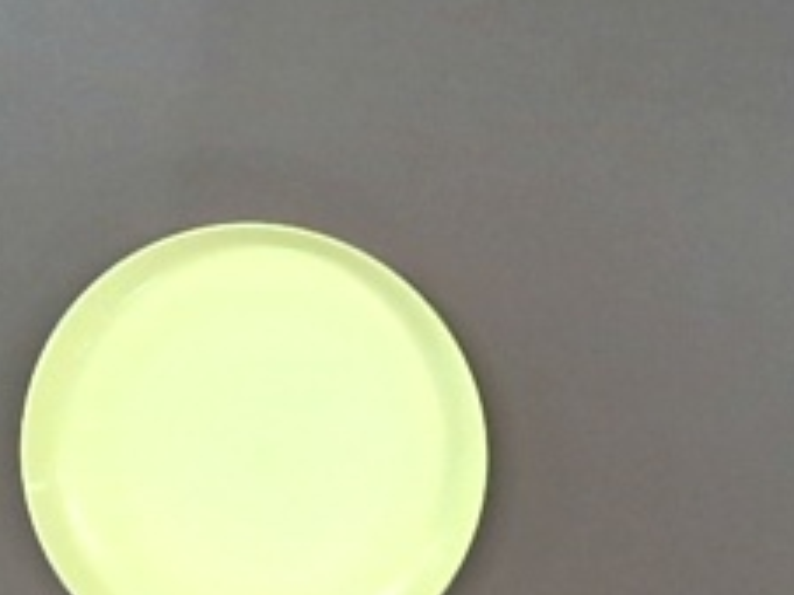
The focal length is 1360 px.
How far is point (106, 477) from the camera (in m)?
0.552
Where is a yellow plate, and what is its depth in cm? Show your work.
Pixel: (253, 449)
Edges: (19, 453), (487, 453)
Size in the image = 487 - 19 = 468 px
Physical size ≈ 18.8 cm
Depth = focal length × physical size / size in the image = 1360 × 18.8 / 468 = 54.6 cm
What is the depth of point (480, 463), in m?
0.543
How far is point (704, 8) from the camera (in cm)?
52.1
